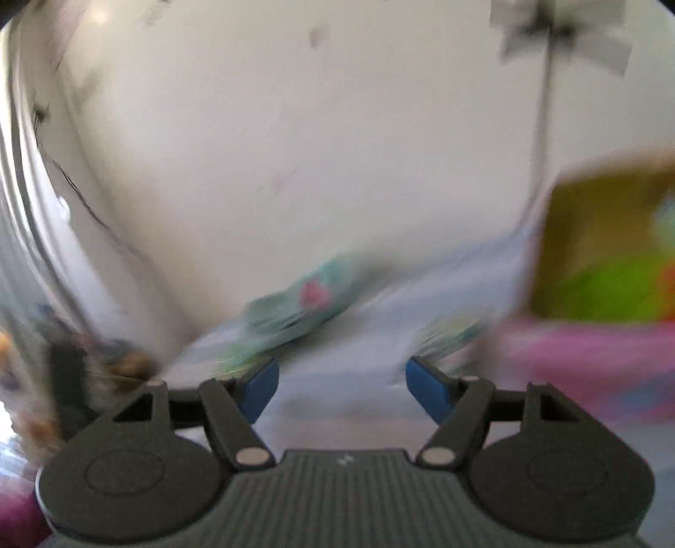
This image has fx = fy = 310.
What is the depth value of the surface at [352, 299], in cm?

44.2 cm

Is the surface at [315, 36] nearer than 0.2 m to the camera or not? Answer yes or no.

no

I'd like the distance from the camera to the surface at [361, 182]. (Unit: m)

0.404 m

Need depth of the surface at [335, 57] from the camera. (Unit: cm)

31.4 cm

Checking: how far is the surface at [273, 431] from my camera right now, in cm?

27.5 cm

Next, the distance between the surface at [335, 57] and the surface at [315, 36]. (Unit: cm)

4.5 cm

